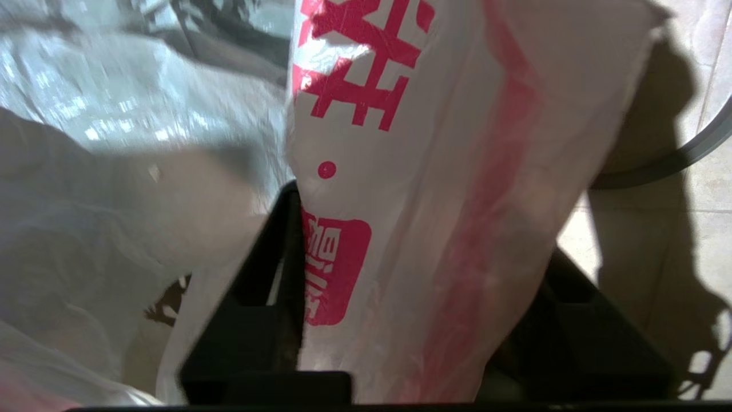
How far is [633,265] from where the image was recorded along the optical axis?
0.462 m

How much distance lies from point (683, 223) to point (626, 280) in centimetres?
9.5

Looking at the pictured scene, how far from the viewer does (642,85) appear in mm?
382

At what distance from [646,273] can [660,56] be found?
262mm

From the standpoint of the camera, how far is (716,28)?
349 millimetres

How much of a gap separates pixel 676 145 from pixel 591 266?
17.2 centimetres

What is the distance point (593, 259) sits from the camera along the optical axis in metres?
0.471

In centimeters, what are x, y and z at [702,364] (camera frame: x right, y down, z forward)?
(44.9, 21.1, 48.7)

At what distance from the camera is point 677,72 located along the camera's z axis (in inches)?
14.55

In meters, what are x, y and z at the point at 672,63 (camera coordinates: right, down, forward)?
(0.308, -0.145, 0.367)

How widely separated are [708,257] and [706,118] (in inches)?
6.75

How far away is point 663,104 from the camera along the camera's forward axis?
384mm

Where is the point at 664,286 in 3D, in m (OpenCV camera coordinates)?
(0.378, 0.102, 0.463)

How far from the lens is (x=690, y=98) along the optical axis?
376 mm

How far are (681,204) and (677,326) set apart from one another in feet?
0.582

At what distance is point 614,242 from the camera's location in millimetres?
456

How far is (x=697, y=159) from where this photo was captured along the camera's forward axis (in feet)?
1.299
